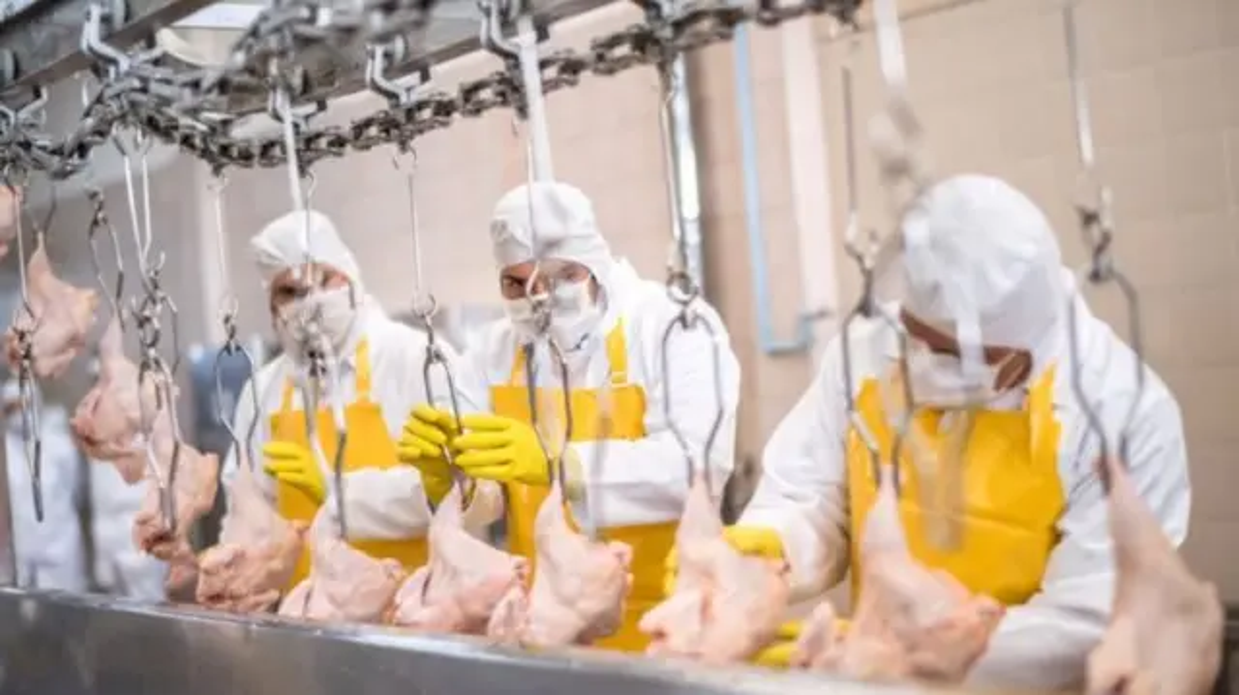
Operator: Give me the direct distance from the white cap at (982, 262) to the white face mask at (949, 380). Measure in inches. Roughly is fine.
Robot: 7 in.
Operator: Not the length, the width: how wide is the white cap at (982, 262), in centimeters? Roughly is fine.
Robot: 21 cm.
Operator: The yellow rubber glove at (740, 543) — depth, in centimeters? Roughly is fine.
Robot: 283 cm.
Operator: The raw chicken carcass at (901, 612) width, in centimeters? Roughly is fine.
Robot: 18 cm.
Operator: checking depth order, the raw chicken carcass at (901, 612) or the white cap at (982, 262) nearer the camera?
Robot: The raw chicken carcass.
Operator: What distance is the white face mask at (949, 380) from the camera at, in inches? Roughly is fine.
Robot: 115 in.
